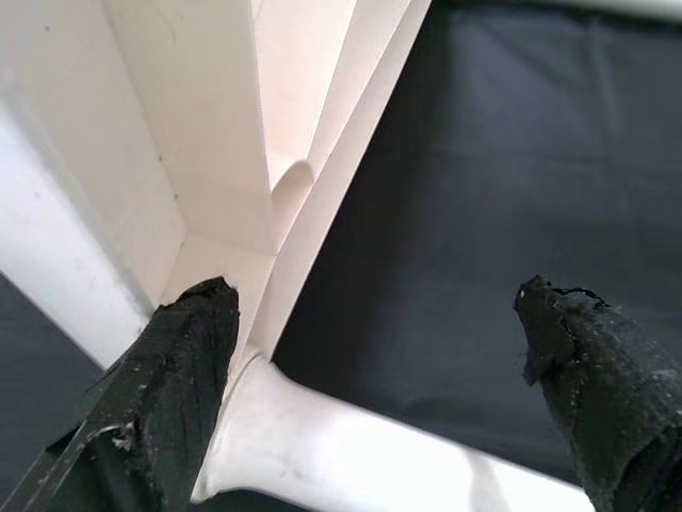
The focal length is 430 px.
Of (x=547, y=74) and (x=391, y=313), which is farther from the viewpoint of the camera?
(x=547, y=74)

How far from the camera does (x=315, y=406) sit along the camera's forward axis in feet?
0.497

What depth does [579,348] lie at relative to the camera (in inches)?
3.05

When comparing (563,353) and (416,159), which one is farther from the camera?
(416,159)

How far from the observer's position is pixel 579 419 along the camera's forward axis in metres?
0.078

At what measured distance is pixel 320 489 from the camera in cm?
13.6

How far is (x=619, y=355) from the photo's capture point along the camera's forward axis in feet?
0.228

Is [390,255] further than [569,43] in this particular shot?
No

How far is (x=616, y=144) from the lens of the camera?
0.262 m

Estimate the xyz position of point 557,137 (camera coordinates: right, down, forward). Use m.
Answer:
(0.135, -0.072, 0.267)

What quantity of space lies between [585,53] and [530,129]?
4.39 inches

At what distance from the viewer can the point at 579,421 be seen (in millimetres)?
78

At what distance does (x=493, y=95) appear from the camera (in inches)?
11.63

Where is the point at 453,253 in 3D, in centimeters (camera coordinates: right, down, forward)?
(5.5, 0.1, 21.2)

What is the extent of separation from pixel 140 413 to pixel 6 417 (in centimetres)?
14.6

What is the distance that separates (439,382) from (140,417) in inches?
5.29

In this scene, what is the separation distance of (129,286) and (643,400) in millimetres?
92

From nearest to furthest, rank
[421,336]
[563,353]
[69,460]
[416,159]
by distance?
[69,460], [563,353], [421,336], [416,159]

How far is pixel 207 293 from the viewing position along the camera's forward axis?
0.287 feet

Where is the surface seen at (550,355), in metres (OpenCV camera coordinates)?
(0.042, 0.021, 0.086)

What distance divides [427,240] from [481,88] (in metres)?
0.148

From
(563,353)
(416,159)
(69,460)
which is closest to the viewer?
(69,460)

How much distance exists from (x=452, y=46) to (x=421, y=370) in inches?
10.42
